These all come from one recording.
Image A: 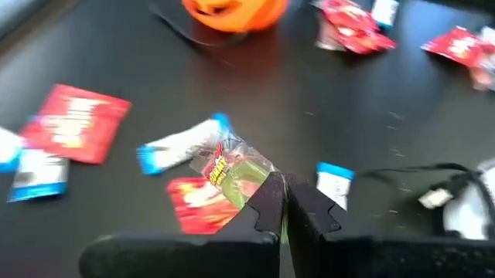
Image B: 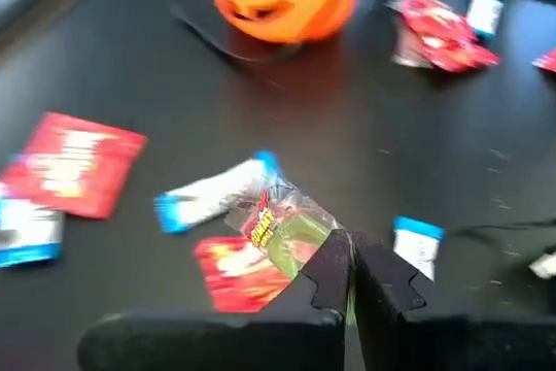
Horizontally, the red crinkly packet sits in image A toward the left.
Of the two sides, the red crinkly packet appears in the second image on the left.
